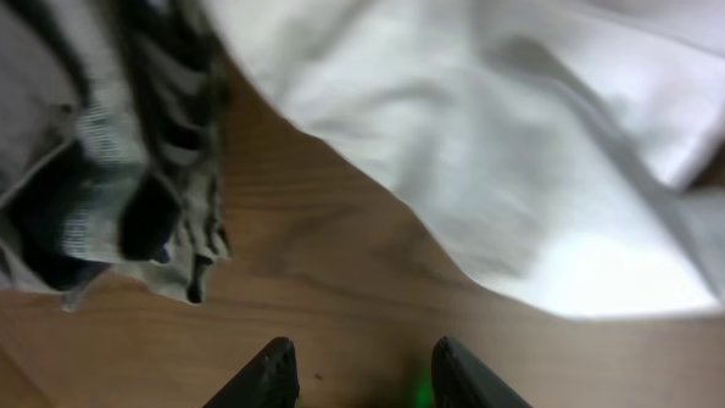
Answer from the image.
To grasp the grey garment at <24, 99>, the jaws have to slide left.
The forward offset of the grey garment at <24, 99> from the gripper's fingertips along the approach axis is 0.12m.
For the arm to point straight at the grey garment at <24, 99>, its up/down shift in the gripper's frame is 0.04m up.
